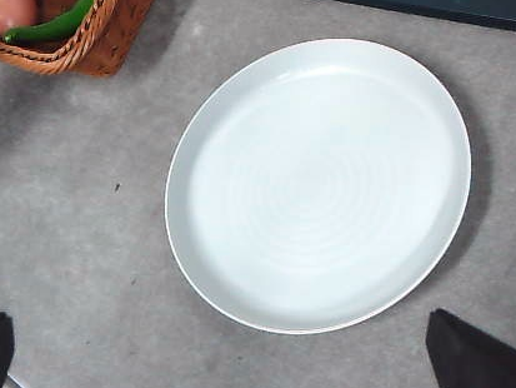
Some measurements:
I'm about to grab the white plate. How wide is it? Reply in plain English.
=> That'd be about 7.3 inches.
